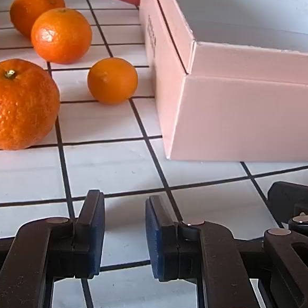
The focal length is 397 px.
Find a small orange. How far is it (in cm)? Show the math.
Position in the image: (112, 81)
Endpoints: (87, 81), (138, 81)
Apparent size = 138 - 87 = 51 px
Actual size ≈ 3.1 cm
Distance from the camera = focal length × actual size / apparent size = 397 × 3.1 / 51 = 24.1 cm
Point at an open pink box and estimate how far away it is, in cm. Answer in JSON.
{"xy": [305, 120], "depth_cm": 19.3}
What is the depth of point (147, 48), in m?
0.299
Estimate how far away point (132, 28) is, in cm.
34.6
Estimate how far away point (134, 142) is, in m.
0.217
